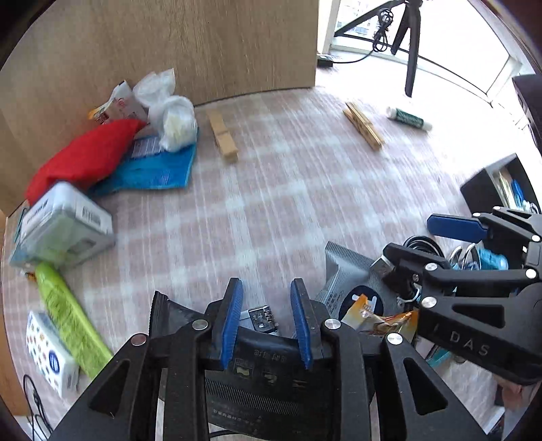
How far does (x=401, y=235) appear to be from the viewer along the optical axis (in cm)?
13.5

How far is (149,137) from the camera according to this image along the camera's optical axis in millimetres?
154

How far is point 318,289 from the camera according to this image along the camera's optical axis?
0.123m

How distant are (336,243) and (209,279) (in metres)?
0.085

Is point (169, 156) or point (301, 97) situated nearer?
point (169, 156)

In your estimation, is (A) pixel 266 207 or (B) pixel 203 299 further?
(A) pixel 266 207

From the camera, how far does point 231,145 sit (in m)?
0.153

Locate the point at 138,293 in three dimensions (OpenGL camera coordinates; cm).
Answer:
(-8.9, -4.4, -11.8)

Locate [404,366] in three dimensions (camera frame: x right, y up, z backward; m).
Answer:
(0.048, -0.047, -0.049)

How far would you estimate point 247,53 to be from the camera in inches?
5.90

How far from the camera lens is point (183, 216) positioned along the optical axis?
0.451ft

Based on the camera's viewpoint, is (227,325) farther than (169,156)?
No

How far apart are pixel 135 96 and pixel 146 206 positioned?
0.102m

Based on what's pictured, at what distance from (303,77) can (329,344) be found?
24.6 cm

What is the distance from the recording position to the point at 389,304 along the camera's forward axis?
4.20 inches

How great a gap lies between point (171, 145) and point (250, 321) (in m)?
0.137

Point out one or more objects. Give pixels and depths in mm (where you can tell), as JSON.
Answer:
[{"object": "grey packet", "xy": [342, 271]}, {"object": "green packet", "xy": [71, 322]}, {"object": "black foil pouch", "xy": [264, 373]}, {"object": "tripod leg", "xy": [412, 61]}, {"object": "white plastic bag", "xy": [173, 119], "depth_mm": 130}, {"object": "orange wrapper", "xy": [379, 319]}]

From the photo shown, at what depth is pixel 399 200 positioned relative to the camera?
14.5 cm
